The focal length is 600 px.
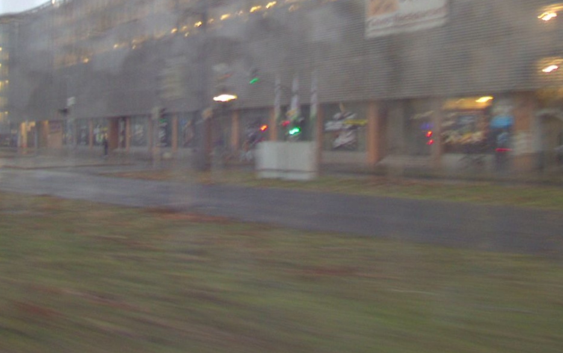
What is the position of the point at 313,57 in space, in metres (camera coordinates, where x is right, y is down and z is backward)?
(2.53, -9.50, -49.81)

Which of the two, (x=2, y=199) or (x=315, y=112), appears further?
(x=315, y=112)

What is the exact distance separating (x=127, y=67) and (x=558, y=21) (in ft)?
162

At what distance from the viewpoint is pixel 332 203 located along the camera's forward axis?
16.0m

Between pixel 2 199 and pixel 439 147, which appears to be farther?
pixel 439 147

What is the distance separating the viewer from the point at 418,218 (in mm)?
13081

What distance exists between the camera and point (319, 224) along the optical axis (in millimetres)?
11736

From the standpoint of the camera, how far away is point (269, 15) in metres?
52.6

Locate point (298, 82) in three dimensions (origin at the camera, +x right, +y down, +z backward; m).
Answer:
(1.33, -7.57, -50.30)

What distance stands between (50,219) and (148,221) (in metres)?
1.87

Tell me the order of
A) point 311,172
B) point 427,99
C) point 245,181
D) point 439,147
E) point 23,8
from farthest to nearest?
point 427,99, point 439,147, point 245,181, point 311,172, point 23,8

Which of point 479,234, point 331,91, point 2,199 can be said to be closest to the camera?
point 479,234

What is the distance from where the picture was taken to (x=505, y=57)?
38.3 meters

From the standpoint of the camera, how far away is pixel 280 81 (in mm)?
52100

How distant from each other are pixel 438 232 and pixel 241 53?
47598mm

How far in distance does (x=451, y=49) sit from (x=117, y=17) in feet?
155

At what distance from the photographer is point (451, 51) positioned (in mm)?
40827

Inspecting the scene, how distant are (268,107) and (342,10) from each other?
10.8 m

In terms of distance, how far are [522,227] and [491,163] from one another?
28948 mm

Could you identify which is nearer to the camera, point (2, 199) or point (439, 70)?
point (2, 199)

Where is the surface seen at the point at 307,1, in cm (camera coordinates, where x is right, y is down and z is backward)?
(265, -1708, -6032)

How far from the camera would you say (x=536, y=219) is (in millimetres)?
13618

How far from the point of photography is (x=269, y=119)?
5375 centimetres
